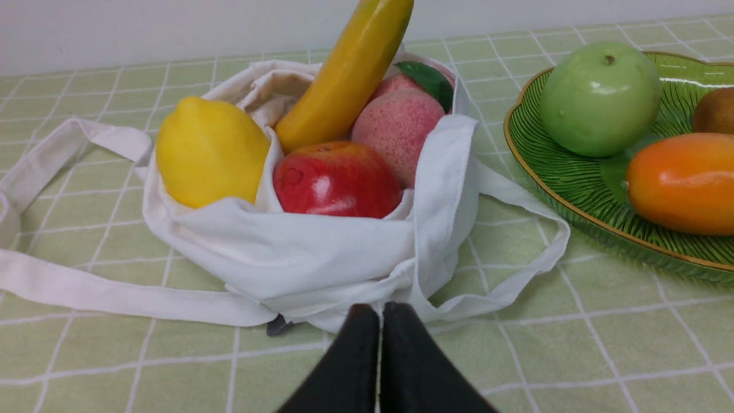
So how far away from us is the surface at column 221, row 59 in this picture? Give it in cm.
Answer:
53.9
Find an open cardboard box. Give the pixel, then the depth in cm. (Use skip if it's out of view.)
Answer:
skip
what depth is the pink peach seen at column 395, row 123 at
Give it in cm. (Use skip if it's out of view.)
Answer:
29.3
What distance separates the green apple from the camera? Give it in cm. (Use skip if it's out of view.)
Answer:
34.0
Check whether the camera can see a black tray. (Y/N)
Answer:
N
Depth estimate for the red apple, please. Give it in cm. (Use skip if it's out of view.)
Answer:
25.2
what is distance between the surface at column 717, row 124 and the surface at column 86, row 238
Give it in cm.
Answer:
43.4
